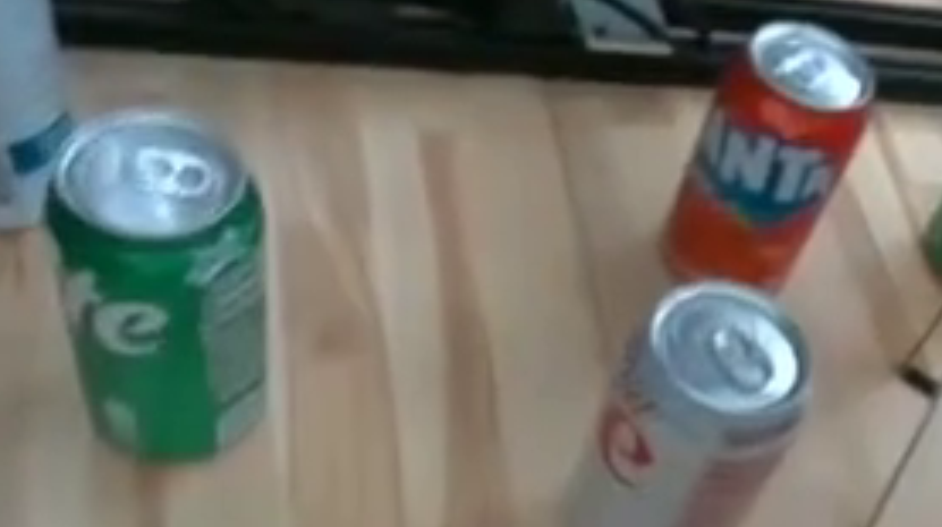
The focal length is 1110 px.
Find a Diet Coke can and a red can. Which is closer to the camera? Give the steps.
Diet Coke can: pixel (705, 402), depth ≈ 34.1 cm
Red can: pixel (790, 110), depth ≈ 44.3 cm
Comparison: 34.1 < 44.3
Answer: Diet Coke can
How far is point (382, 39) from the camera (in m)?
0.561
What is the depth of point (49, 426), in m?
0.409
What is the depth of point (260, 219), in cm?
35.3
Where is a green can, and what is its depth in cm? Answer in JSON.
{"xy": [154, 205], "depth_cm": 32.6}
